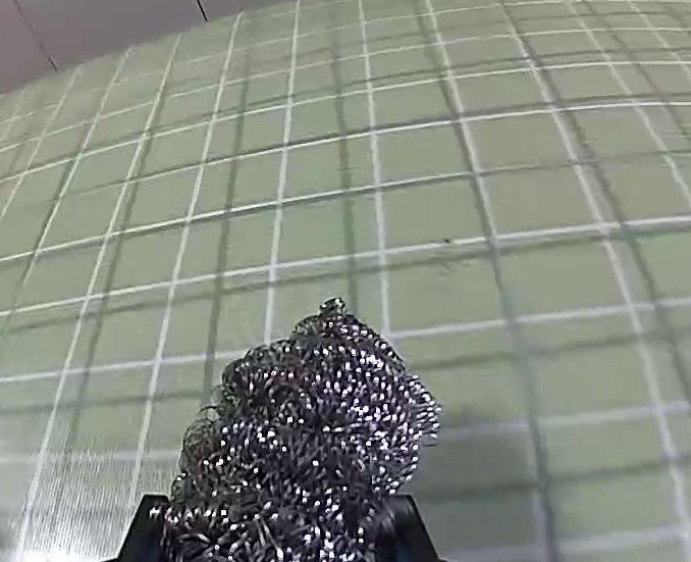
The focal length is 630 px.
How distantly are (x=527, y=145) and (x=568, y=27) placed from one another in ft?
0.35

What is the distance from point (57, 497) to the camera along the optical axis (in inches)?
6.62

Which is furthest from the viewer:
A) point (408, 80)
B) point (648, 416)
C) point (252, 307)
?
point (408, 80)

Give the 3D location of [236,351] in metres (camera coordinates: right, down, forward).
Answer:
(-0.033, 0.022, 0.191)

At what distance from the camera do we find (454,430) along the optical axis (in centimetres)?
16.1

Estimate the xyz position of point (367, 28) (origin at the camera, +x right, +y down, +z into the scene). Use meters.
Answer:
(0.014, -0.136, 0.319)

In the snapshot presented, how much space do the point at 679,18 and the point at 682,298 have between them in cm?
20.0

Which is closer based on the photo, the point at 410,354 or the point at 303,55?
the point at 410,354

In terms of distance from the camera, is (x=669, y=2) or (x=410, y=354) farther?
(x=669, y=2)

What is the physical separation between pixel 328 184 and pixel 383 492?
0.15 metres

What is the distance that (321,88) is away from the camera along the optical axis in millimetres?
286

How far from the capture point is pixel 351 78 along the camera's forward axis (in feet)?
0.94

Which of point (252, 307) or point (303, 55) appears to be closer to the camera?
point (252, 307)

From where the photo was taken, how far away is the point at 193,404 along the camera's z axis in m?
0.18

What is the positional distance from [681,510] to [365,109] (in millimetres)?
200

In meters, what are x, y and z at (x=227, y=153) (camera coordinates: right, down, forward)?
(-0.050, -0.056, 0.265)

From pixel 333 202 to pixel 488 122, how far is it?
7.3cm

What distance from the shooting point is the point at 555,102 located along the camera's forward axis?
247mm

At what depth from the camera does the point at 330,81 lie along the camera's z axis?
28.8 cm

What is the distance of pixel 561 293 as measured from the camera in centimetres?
18.4

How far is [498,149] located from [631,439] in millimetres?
123

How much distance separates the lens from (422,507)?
5.84 inches

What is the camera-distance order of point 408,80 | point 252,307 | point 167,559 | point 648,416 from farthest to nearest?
point 408,80 → point 252,307 → point 648,416 → point 167,559
